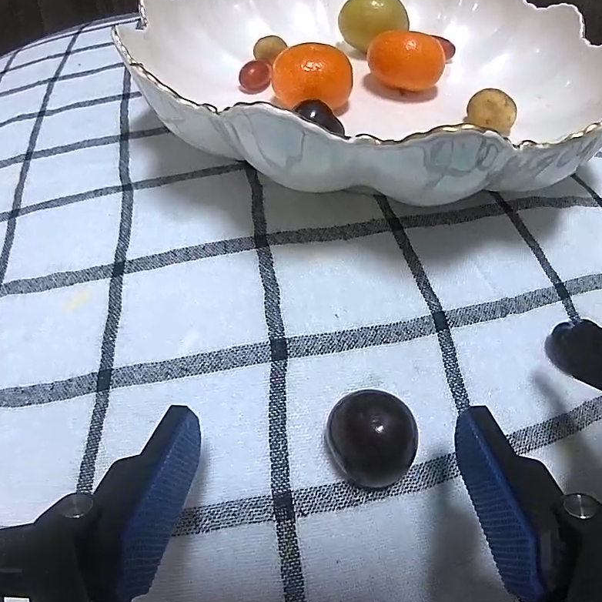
Input: Panning which way, left or right, would bring the checked cloth at (63,306) through the centre of the view before it exits?
Output: left
Input: Which side of the frame, left or right, holds the white scalloped bowl at (433,168)?
Output: right
Input: Suppose the checked cloth at (63,306) gets nudged to the left in the picture; would it end up more centred?
Output: no
